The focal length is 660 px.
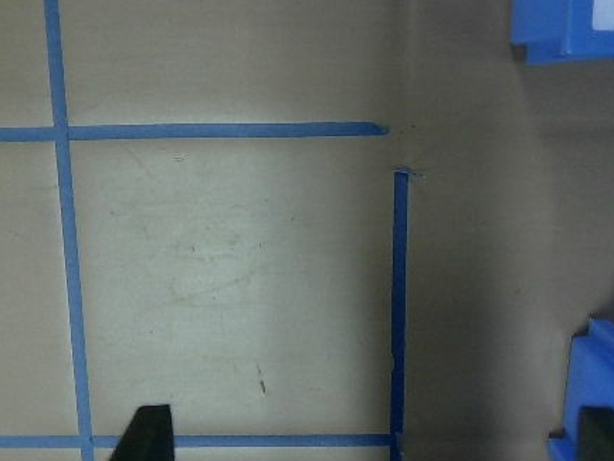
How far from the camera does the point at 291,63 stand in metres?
0.447

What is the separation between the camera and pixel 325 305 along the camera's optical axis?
485 millimetres

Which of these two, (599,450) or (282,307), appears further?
(282,307)

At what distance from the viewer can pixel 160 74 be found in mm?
451

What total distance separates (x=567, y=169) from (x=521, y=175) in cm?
3.3

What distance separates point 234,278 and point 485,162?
19.8 cm

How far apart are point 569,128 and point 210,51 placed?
0.254 m

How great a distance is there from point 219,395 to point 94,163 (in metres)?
0.195

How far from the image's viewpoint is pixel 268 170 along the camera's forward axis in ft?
1.521

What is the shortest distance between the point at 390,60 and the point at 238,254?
0.174m

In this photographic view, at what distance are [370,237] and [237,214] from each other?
0.097 meters

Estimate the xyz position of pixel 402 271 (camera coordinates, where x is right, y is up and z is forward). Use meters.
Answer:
(0.069, -0.030, 0.478)

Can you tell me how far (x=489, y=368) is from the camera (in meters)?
0.493

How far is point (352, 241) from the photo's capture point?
47.4 cm

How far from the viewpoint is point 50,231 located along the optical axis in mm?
476

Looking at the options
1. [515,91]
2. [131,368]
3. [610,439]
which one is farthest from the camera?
[131,368]

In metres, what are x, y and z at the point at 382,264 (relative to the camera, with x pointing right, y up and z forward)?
(0.054, -0.025, 0.477)

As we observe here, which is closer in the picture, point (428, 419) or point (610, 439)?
point (610, 439)

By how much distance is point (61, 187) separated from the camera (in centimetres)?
46.9

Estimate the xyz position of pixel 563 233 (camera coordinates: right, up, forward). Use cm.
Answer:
(18.3, -0.2, 46.9)

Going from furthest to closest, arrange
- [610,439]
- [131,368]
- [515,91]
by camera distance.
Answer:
[131,368], [515,91], [610,439]

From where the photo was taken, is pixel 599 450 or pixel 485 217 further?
pixel 485 217

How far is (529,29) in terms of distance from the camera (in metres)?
0.406
